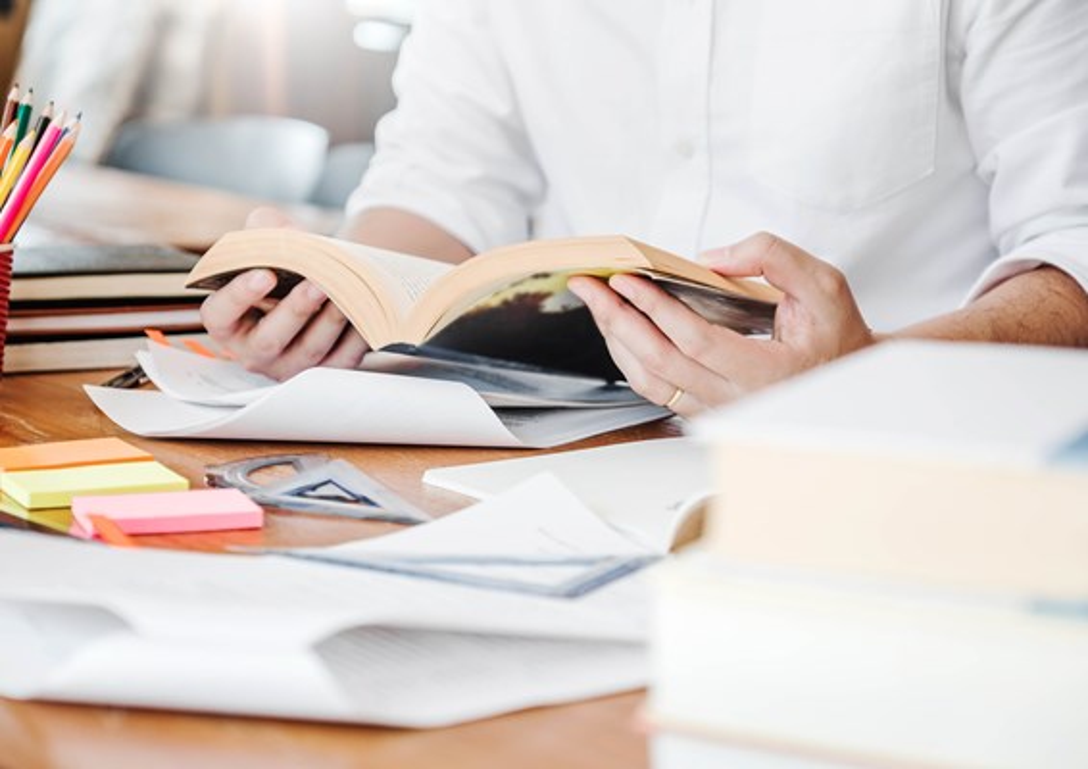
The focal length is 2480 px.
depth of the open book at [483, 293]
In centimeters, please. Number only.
114.3
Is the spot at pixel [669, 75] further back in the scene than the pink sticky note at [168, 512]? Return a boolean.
True
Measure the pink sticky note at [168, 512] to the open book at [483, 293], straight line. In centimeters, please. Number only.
21.0
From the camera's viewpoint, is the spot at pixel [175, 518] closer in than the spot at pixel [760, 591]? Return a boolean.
False
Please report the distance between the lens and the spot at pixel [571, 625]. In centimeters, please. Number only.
88.4
